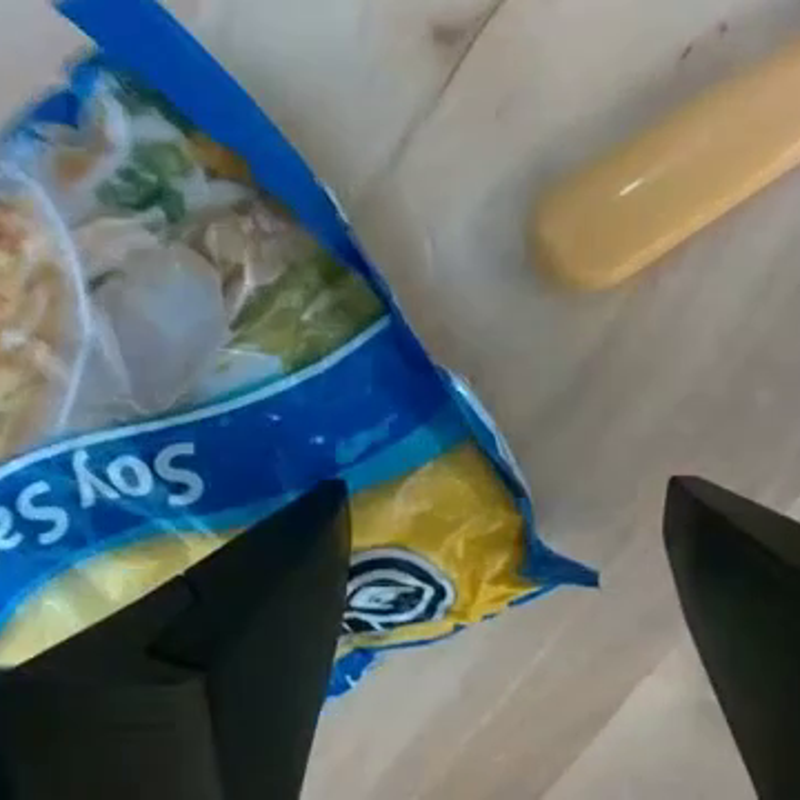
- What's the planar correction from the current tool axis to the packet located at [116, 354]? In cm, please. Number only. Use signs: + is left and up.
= (+6.1, +2.4)
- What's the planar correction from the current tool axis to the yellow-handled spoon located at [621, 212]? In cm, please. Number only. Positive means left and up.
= (-1.7, +4.2)
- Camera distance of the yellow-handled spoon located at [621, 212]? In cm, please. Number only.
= 12.0
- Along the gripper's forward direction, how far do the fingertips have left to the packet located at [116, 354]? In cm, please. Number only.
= 0.7
